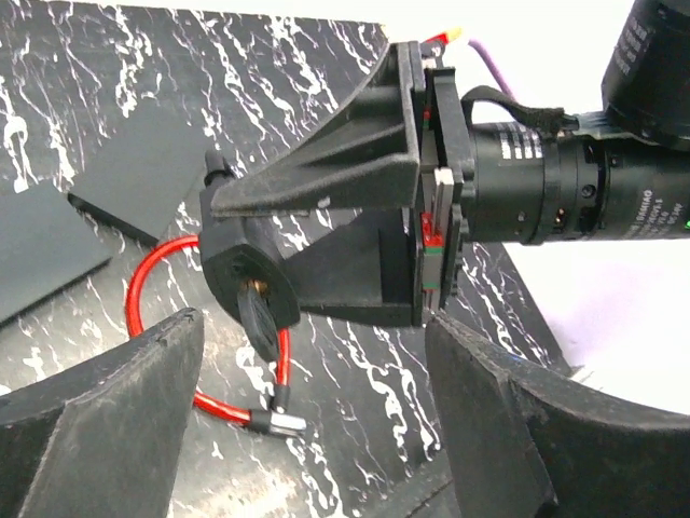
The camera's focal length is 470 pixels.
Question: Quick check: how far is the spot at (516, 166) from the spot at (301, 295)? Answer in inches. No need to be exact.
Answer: 4 inches

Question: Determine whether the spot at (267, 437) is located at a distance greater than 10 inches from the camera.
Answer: yes

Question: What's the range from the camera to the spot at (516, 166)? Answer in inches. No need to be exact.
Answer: 8 inches

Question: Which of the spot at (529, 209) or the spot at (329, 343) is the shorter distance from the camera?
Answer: the spot at (529, 209)

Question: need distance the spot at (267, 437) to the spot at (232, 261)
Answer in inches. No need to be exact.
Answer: 14 inches

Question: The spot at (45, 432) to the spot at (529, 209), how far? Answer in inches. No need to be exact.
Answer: 8 inches

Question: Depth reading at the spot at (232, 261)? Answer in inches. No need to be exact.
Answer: 7 inches

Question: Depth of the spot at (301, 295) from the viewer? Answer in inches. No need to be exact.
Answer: 9 inches

